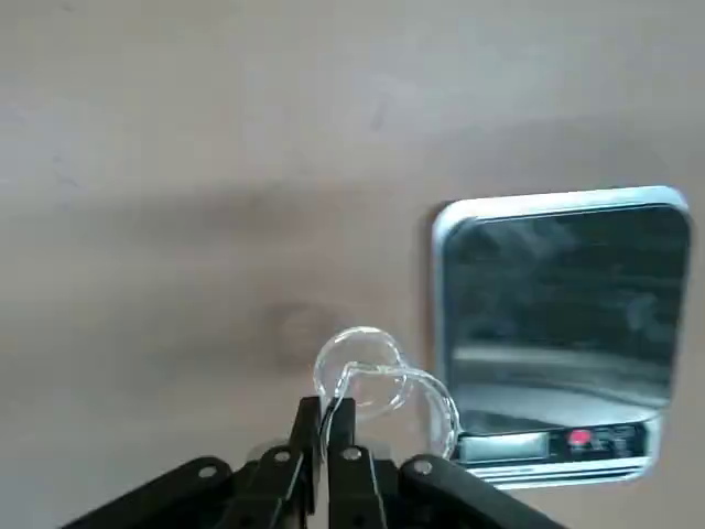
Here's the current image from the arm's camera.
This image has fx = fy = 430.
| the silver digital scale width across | 14.2cm |
